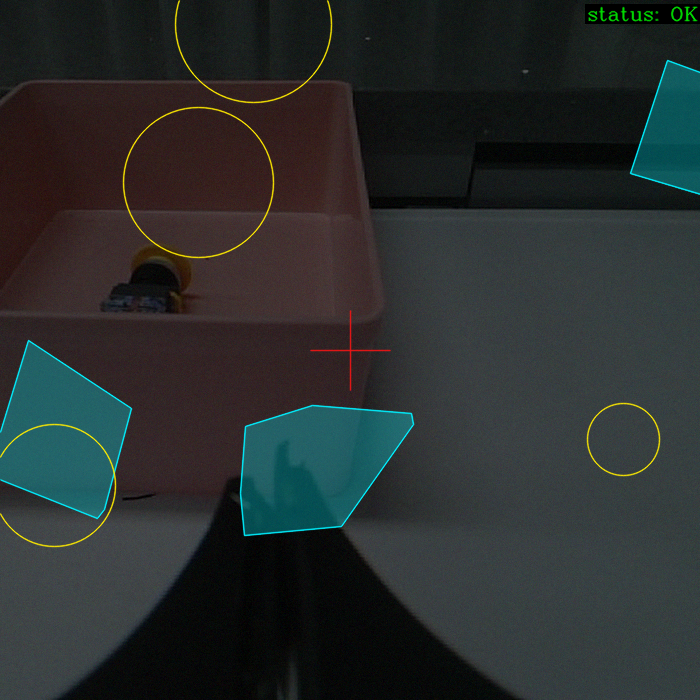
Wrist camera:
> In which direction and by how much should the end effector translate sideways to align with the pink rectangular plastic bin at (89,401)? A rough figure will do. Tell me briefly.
About 3 inches left, I think.
